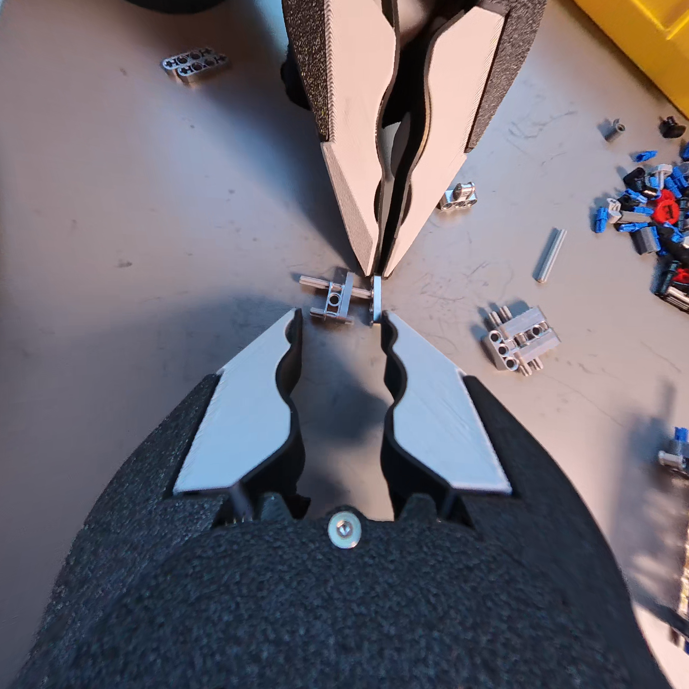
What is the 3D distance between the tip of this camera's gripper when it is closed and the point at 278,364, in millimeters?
63

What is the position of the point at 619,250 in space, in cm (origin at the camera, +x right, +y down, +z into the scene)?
(17.6, -6.0, 18.5)

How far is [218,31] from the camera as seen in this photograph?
0.597 ft

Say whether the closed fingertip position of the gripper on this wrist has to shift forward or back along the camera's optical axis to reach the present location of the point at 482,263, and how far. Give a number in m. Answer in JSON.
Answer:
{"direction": "forward", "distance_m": 0.020}

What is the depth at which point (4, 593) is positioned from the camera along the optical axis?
11.8cm

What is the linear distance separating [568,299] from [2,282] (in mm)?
303

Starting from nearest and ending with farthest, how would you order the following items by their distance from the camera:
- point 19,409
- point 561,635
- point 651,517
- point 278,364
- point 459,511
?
point 561,635, point 459,511, point 278,364, point 19,409, point 651,517

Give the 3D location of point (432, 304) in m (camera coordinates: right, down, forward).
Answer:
(0.050, -0.023, 0.164)

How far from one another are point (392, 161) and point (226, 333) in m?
0.135

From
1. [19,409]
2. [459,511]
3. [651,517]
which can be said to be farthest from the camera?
[651,517]

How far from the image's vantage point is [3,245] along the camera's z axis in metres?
0.143

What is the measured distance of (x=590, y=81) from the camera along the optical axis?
0.689 ft

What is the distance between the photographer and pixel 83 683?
0.120ft

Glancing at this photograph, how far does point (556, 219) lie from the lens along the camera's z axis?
184 mm

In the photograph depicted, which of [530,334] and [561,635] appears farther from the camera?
[530,334]

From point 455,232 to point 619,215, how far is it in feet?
0.352

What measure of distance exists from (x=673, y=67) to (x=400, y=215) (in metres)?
0.248

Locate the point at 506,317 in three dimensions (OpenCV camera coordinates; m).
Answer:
(0.091, -0.015, 0.162)

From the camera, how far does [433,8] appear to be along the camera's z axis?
0.112 m

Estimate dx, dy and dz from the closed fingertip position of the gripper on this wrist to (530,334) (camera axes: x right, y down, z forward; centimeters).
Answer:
(10.3, 0.9, 0.7)

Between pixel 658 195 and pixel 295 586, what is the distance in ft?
0.957

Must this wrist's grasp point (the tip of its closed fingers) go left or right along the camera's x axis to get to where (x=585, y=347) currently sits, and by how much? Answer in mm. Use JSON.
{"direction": "right", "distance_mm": 142}

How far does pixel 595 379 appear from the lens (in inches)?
6.56

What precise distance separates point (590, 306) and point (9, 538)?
31.3 cm

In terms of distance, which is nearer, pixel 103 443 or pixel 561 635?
pixel 561 635

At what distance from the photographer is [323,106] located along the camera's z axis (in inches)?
4.25
